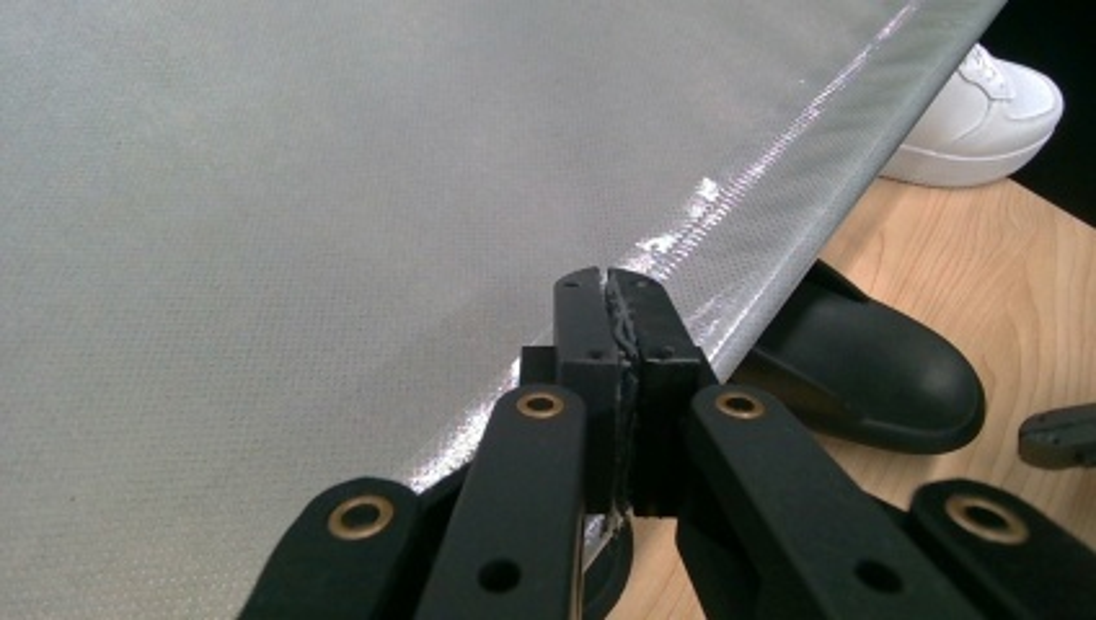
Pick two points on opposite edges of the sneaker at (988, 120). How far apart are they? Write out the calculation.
True span: about 10.5 cm
Edges: (942, 185), (1027, 68)
Span in pixels = sqrt((1027 - 942)^2 + (185 - 68)^2) = 145 px
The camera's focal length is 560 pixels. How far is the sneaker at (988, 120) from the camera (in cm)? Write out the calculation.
Distance from the camera = focal length * true span / span in pixels = 560 * 10.5 / 145 = 40.6 cm
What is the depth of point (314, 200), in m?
0.148
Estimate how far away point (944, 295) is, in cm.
39.2
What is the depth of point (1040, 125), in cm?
43.3
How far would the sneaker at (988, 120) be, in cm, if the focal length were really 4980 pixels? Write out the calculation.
Distance from the camera = focal length * true span / span in pixels = 4980 * 10.5 / 145 = 360.6 cm
